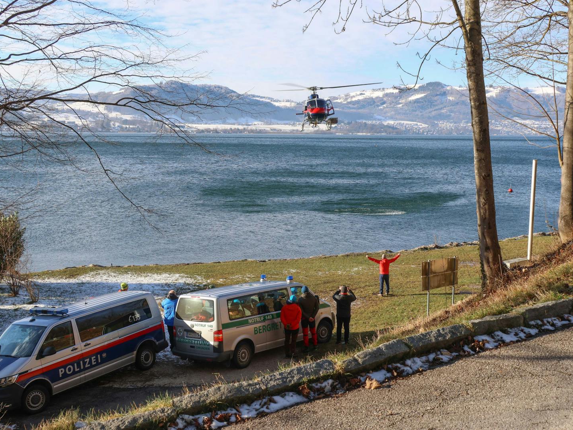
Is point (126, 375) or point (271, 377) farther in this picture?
point (126, 375)

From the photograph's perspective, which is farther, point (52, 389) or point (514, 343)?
point (52, 389)

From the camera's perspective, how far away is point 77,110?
7406 millimetres

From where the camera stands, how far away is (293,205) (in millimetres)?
51450

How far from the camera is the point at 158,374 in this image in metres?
10.8

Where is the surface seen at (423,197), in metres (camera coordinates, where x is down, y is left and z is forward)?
(-1.97, -15.80, 57.86)

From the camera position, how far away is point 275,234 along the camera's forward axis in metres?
37.5

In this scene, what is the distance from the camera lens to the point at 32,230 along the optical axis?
38.4 m

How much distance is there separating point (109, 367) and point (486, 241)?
831 cm

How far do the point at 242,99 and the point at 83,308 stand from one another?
5.96 metres

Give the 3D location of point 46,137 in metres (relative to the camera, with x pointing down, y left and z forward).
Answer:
(-1.12, 3.51, 7.27)

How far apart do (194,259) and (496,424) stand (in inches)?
1051

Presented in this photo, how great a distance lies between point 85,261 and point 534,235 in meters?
27.3

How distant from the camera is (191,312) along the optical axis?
1083 cm

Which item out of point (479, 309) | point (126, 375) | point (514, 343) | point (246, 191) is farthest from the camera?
point (246, 191)

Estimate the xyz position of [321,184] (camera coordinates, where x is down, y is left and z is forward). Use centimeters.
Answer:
(-429, -481, 7007)

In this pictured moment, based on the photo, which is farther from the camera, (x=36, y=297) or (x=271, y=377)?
(x=36, y=297)

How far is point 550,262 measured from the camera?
11.9 m

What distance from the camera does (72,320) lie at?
9.80m

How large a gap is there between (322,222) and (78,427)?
37452 millimetres

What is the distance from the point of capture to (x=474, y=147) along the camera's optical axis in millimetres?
10709

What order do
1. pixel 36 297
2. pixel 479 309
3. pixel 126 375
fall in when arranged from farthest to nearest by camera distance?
pixel 36 297
pixel 126 375
pixel 479 309

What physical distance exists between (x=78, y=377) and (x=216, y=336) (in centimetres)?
276
